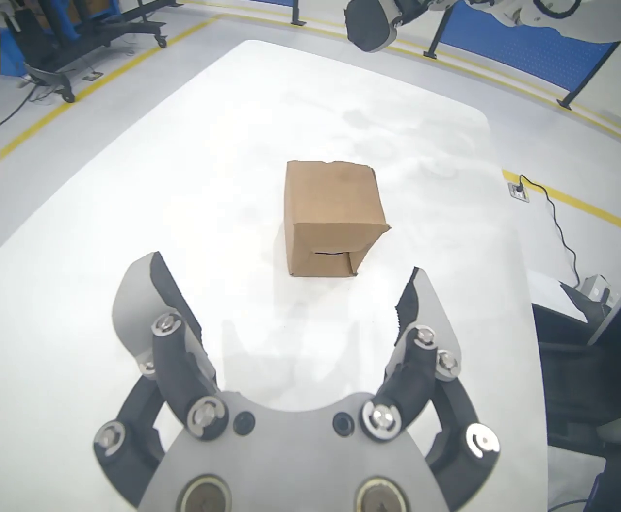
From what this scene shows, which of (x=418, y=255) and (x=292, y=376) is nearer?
(x=292, y=376)

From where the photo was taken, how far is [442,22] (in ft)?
6.370

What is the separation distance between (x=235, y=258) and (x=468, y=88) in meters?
2.805

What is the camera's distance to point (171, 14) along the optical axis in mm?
2287

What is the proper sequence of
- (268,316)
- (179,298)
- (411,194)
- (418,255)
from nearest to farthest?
(179,298) < (268,316) < (418,255) < (411,194)

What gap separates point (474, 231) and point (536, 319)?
0.454 metres

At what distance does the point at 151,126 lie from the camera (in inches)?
13.39

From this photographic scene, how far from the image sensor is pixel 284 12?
7.564 ft

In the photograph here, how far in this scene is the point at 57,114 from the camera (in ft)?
4.254

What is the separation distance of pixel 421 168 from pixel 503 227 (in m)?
0.148

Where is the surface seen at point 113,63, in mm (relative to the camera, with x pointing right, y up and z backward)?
(-1435, 1544, -1653)

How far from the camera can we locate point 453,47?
2.120 meters

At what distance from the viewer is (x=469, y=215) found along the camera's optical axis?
1.084 feet

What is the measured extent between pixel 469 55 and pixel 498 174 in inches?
114.82

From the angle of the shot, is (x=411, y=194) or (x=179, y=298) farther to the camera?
(x=411, y=194)

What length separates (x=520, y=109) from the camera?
6.199 ft

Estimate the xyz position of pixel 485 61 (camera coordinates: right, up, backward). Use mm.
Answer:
(1895, 1999, -2114)

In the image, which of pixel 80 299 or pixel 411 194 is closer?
pixel 80 299

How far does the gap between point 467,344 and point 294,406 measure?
0.617ft

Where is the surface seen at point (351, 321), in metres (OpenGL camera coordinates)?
(0.054, -0.060, -0.228)

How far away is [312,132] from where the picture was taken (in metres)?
0.377

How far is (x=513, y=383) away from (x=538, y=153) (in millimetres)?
2231

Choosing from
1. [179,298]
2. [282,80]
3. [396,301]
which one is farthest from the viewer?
[282,80]
